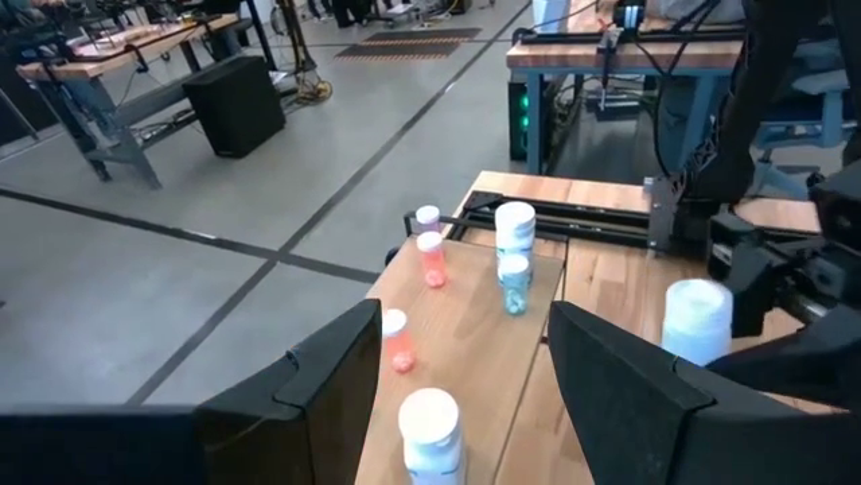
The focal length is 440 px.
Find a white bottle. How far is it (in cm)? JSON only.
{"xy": [428, 415], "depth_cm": 27.7}
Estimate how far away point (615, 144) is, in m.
2.345
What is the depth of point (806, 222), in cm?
67.1
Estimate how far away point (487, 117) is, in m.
3.113
